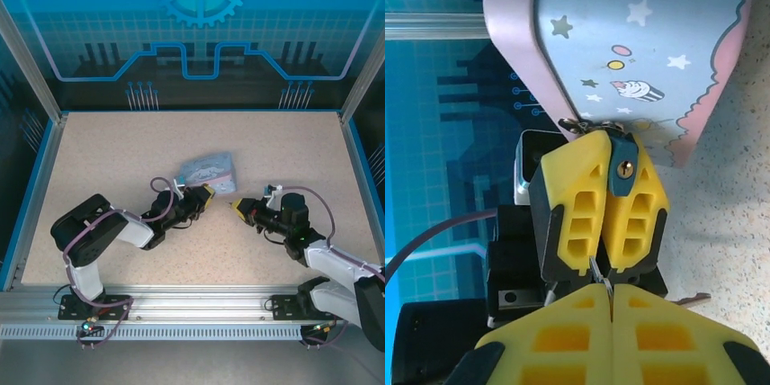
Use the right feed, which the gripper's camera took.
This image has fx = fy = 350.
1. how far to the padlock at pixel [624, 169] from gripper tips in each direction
0.006 metres to the right / 0.005 metres up / 0.072 metres forward
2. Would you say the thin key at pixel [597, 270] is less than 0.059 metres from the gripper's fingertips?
Nope
